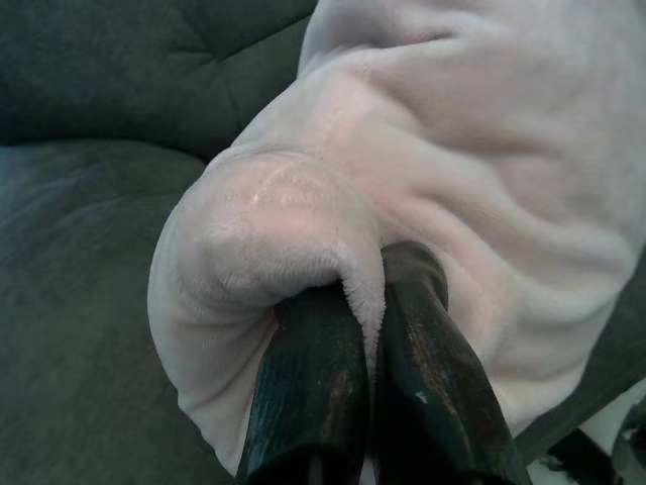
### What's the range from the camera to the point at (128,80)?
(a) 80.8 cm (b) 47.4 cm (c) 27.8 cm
b

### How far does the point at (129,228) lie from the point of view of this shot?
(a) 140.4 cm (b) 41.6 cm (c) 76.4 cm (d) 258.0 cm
b

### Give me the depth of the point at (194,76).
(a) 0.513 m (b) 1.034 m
a

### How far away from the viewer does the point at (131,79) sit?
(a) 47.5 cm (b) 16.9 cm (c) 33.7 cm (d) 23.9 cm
a

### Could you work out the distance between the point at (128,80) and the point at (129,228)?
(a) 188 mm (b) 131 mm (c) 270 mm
a

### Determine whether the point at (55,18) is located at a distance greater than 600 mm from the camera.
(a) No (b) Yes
a

